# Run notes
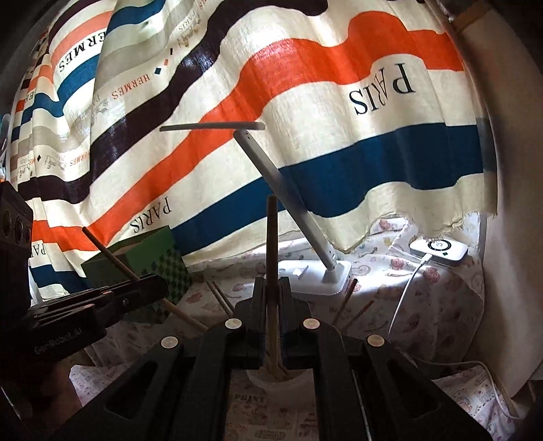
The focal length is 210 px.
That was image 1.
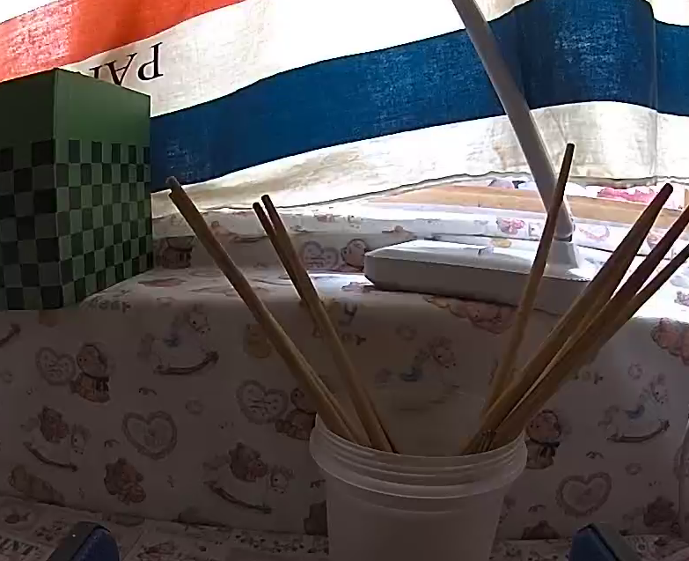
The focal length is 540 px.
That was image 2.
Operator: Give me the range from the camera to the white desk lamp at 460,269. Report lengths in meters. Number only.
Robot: 0.283
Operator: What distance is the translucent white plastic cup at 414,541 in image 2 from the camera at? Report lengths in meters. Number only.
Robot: 0.197
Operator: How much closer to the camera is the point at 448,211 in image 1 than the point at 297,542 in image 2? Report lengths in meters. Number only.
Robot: 0.139
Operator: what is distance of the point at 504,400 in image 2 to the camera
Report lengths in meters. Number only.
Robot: 0.203
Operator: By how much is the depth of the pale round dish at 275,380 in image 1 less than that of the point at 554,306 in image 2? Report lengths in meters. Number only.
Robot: 0.071
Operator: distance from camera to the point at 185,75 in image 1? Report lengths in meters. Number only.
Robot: 0.269
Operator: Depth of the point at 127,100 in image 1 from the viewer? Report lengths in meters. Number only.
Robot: 0.263
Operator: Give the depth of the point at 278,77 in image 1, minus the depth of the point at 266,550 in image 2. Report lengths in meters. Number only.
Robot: -0.106
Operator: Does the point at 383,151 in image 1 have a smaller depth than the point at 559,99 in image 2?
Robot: Yes
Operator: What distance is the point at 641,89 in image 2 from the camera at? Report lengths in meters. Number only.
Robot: 0.247
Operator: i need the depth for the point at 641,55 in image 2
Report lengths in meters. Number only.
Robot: 0.244
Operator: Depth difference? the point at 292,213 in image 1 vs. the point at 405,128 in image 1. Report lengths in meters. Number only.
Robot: 0.102
